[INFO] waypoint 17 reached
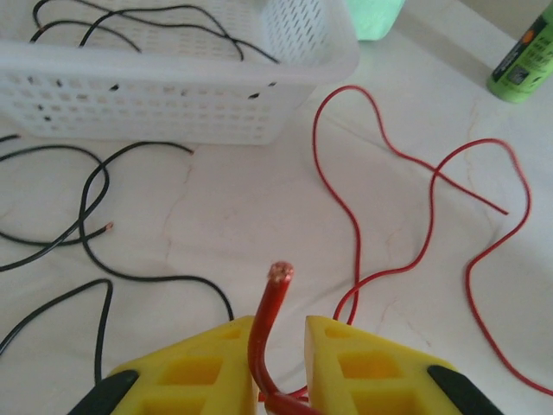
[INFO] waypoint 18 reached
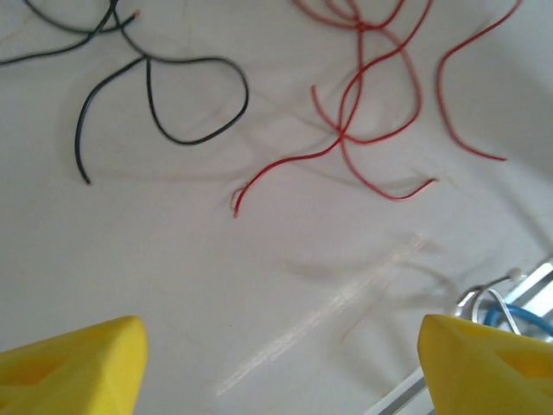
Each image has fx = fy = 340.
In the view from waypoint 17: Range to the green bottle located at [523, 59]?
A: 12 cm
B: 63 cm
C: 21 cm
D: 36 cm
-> D: 36 cm
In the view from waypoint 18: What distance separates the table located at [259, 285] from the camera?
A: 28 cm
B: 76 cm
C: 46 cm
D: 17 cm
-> A: 28 cm
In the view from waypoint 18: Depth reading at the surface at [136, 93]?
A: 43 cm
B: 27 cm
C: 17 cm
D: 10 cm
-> B: 27 cm
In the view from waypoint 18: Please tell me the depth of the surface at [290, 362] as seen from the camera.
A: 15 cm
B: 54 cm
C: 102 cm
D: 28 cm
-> D: 28 cm
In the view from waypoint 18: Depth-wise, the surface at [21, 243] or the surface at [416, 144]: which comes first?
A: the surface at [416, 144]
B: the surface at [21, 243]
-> B: the surface at [21, 243]
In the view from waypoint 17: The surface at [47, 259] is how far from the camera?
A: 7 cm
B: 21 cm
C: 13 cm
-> B: 21 cm
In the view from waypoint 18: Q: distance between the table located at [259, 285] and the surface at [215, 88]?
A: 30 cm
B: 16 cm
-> B: 16 cm
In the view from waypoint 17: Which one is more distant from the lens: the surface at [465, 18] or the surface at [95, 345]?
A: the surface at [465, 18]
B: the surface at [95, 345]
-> A: the surface at [465, 18]
